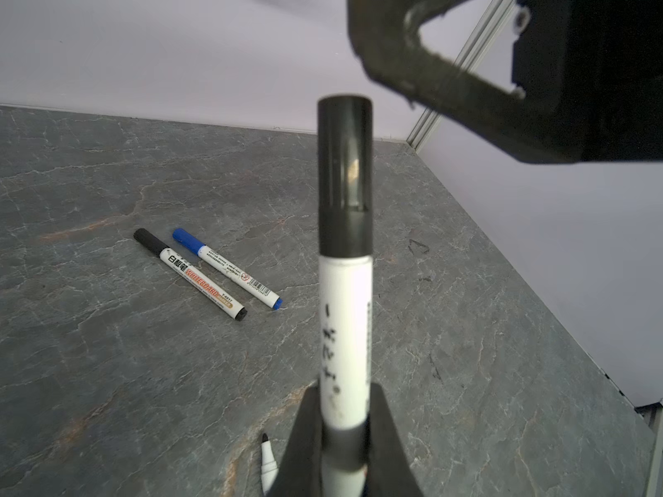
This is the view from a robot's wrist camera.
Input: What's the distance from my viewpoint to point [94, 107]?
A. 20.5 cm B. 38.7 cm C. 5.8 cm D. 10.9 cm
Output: B
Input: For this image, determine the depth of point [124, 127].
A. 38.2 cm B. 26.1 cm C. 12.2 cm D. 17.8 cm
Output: A
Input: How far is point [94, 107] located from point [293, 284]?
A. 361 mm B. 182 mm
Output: A
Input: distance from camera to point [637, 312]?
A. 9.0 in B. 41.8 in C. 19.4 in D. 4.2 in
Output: C
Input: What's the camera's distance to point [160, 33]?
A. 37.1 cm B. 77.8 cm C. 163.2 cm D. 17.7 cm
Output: A
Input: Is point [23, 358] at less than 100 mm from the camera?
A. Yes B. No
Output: B
